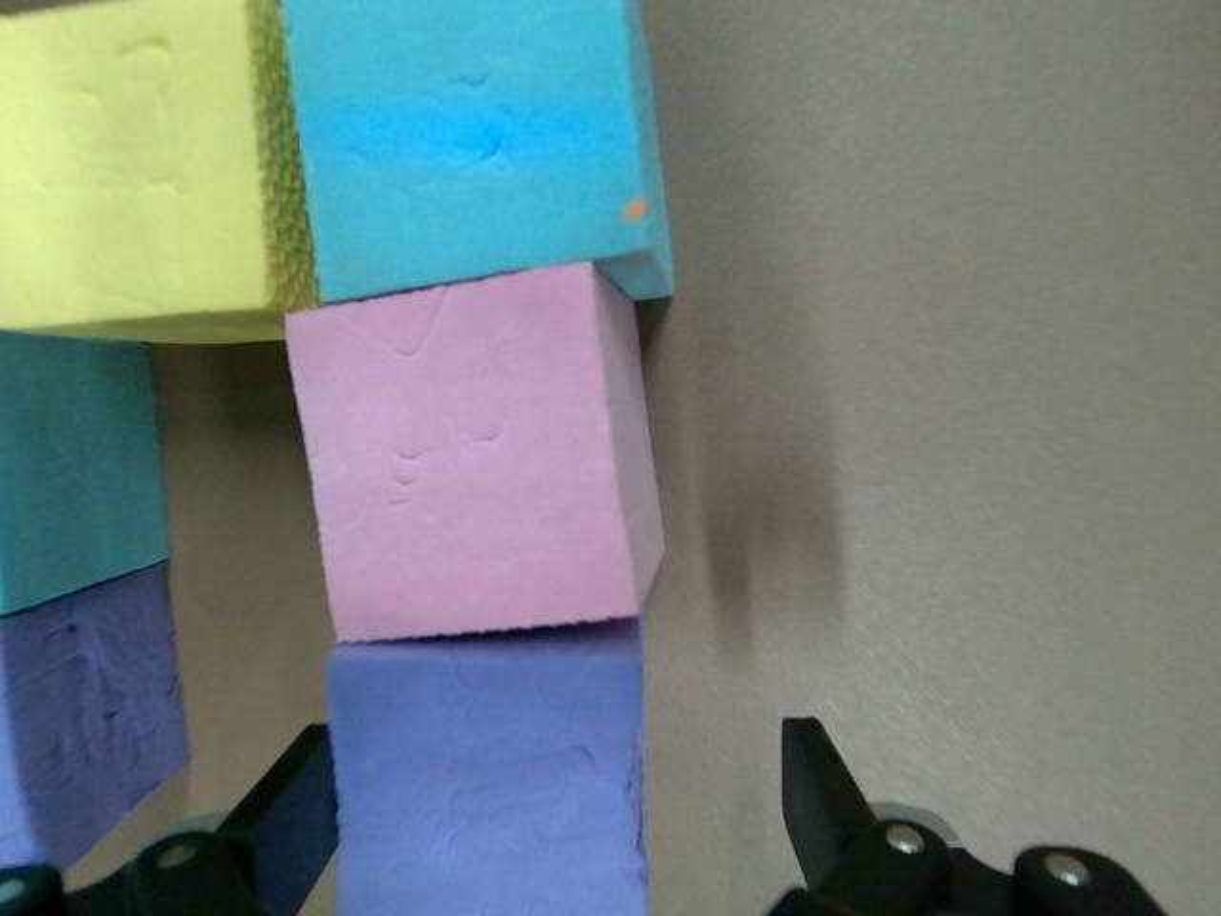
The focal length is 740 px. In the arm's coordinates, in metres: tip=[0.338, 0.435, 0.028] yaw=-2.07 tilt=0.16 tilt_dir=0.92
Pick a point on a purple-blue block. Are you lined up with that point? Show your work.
Purple-blue block: at (489, 749)
Spot straight below the gripper: (566, 729)
Offset right in the image ≈ -0.007 m
Offset up in the image ≈ 0.011 m (measured parallel to the ground, though from here the point appears below the landing spot)
Image right, in the arm's axes = (cos(yaw), sin(yaw)) = (cos(-2.07), sin(-2.07)) = (-0.479, -0.878)
Image up, in the arm's axes = (-sin(yaw), cos(yaw)) = (0.878, -0.479)
Move = offset right × image right + offset up × image up = -0.007 × (-0.479, -0.878) + 0.011 × (0.878, -0.479) = (0.013, 0.001) m
Target = tip + move = (0.338, 0.435) + (0.013, 0.001) = (0.351, 0.436) m
Length of the move = √(0.013² + 0.001²) = 0.013 m
Lined up (within 0.02 m)? 0.013 < 0.02, so yes
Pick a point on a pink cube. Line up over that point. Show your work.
Pink cube: at (477, 420)
Spot straight below the gripper: (566, 729)
Offset right in the image ≈ -0.009 m
Offset up in the image ≈ 0.070 m
Image right, in the arm's axes = (cos(yaw), sin(yaw)) = (cos(-2.07), sin(-2.07)) = (-0.479, -0.878)
Image up, in the arm's axes = (-sin(yaw), cos(yaw)) = (0.878, -0.479)
Move = offset right × image right + offset up × image up = -0.009 × (-0.479, -0.878) + 0.070 × (0.878, -0.479) = (0.066, -0.026) m
Target = tip + move = (0.338, 0.435) + (0.066, -0.026) = (0.404, 0.409) m
Length of the move = √(0.066² + (-0.026)²) = 0.071 m
Already lined up (within 0.02 m)? 0.071 ≥ 0.02, so no
